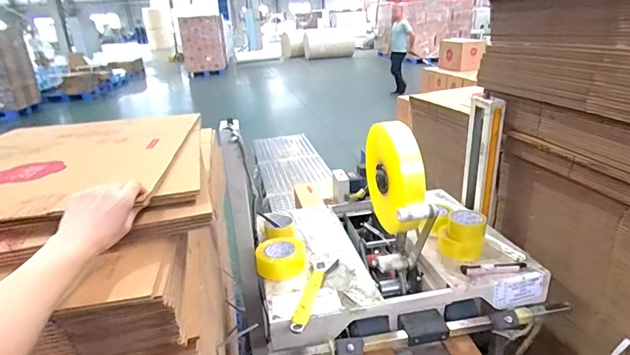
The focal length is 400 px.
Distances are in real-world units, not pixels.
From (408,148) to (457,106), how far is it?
37.16 inches

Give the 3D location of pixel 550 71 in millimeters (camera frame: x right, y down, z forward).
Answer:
(586, -264, 992)

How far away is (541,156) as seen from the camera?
1.108 meters

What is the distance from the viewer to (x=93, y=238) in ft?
1.698

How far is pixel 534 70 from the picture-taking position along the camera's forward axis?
1044 mm

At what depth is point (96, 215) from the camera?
52.3cm

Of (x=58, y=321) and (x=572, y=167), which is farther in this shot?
(x=572, y=167)

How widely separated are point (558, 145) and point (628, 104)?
23.9cm

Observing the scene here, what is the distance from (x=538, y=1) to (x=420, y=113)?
0.799 m

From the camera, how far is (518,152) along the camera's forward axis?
1.202 metres

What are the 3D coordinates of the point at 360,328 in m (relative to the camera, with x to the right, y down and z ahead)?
(0.105, 0.344, 0.910)

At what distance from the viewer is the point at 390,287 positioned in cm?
105.5

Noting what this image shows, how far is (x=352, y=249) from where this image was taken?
1157mm

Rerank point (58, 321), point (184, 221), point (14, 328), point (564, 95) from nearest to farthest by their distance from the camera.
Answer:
point (14, 328) → point (58, 321) → point (184, 221) → point (564, 95)

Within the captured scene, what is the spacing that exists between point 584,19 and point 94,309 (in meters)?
1.111

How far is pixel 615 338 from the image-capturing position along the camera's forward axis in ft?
3.292

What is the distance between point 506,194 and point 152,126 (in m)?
1.141

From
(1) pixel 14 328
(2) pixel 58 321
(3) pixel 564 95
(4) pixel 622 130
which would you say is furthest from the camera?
(3) pixel 564 95

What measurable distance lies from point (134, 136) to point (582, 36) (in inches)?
45.19

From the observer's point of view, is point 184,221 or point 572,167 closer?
point 184,221

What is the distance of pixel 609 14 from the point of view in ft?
2.788

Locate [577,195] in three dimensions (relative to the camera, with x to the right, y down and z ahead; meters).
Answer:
(0.680, 0.046, 1.032)

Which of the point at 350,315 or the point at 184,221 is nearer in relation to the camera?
the point at 184,221
